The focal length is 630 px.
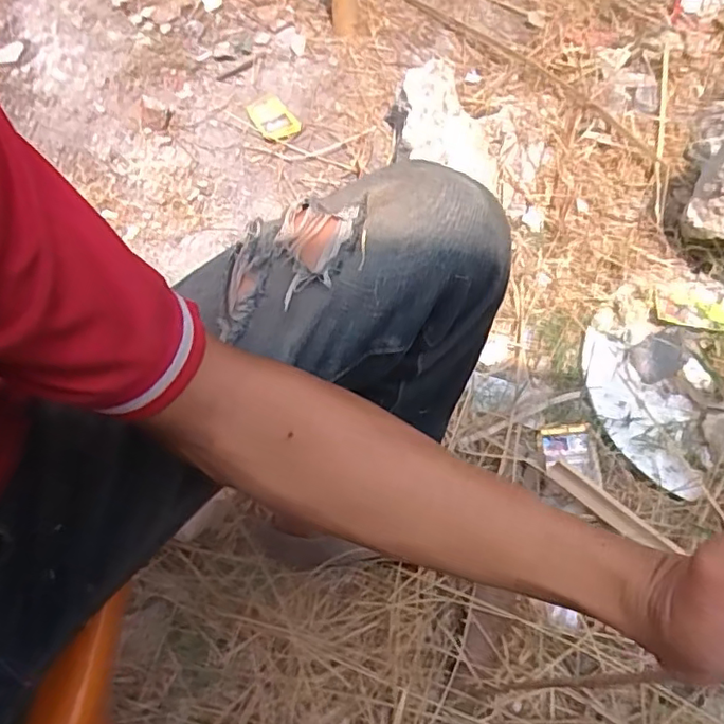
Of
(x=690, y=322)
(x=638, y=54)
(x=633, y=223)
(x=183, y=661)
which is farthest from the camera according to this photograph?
(x=638, y=54)

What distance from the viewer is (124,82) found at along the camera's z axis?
1133mm

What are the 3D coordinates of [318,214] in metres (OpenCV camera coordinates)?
(-0.029, -0.098, 0.419)

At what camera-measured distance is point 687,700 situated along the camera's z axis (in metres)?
0.70

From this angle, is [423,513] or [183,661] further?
[183,661]

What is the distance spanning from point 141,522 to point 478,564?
28.5cm

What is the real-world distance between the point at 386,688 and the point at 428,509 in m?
0.46

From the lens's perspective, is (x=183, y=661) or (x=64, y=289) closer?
(x=64, y=289)

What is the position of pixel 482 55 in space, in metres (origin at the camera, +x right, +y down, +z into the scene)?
(0.227, -0.580, 1.190)

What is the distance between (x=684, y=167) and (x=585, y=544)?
38.61 inches

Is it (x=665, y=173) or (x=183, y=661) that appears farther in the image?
(x=665, y=173)

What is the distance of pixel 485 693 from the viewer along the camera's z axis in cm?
68.9

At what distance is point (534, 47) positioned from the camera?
1.19 m

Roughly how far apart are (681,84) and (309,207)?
101.0cm

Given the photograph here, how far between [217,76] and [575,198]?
0.68 metres

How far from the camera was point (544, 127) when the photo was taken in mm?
1103

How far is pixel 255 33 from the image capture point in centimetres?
119.6

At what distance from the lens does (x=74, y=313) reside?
29.0 cm

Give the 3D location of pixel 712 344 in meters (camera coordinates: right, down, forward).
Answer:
(0.500, -0.025, 0.897)

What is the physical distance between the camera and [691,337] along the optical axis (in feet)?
2.96

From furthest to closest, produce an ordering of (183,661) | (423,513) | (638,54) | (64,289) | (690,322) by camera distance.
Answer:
(638,54), (690,322), (183,661), (423,513), (64,289)

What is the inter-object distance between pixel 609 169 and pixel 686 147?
0.14 meters

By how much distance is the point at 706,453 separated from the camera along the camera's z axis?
839mm
